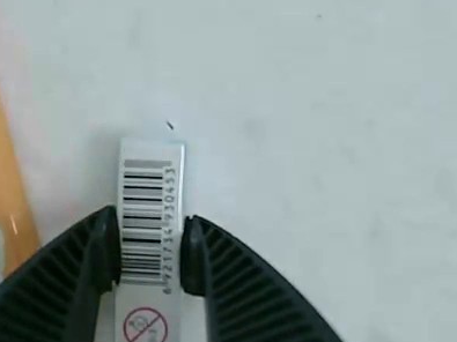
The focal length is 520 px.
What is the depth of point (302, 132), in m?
0.140
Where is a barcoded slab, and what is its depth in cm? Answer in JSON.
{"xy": [147, 192], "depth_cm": 13.5}
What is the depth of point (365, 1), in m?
0.139
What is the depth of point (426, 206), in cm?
13.9
